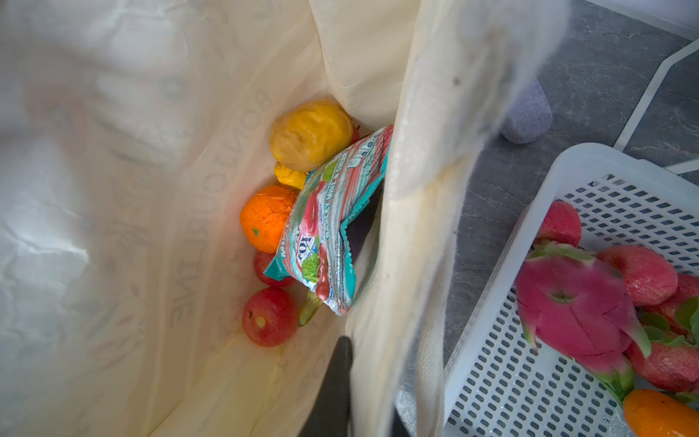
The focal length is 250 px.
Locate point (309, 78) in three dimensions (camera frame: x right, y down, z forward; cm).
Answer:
(-3.8, -11.0, 21.8)

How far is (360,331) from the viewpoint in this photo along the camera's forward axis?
0.273ft

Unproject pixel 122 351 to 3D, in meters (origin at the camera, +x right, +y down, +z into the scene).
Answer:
(-0.161, 0.092, 0.171)

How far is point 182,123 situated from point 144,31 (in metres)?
0.052

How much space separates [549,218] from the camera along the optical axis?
266mm

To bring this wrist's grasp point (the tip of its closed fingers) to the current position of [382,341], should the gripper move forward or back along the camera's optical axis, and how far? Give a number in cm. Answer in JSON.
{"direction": "back", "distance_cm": 2.4}

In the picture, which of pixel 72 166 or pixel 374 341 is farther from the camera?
pixel 72 166

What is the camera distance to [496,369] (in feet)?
0.970

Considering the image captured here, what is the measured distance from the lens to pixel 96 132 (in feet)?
0.399

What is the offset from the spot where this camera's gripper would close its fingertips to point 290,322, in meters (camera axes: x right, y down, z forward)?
(-0.069, 0.065, 0.177)

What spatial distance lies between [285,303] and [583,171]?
331 mm

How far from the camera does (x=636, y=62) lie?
1.129 ft

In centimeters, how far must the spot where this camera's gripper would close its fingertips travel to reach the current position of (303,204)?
11.9

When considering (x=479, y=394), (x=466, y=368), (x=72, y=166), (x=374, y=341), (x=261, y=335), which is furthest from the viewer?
(x=479, y=394)

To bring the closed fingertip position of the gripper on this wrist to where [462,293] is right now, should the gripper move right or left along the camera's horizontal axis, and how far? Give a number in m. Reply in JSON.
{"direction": "right", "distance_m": 0.140}

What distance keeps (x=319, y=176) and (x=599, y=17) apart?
48.4 centimetres

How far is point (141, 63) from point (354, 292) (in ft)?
0.514

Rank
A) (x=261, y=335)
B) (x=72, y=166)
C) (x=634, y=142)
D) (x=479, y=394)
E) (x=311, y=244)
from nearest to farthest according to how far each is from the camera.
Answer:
(x=72, y=166), (x=311, y=244), (x=261, y=335), (x=479, y=394), (x=634, y=142)

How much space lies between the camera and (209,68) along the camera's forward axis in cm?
15.4

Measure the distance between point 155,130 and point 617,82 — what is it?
540 mm

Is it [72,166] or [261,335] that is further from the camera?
[261,335]

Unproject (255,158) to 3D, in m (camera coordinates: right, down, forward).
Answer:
(-0.091, -0.045, 0.227)

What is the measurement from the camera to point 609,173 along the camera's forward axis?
23.2cm

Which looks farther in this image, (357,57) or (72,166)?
(357,57)

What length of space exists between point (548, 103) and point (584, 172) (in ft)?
0.404

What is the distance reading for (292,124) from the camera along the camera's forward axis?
0.732 feet

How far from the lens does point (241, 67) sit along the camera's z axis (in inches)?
6.76
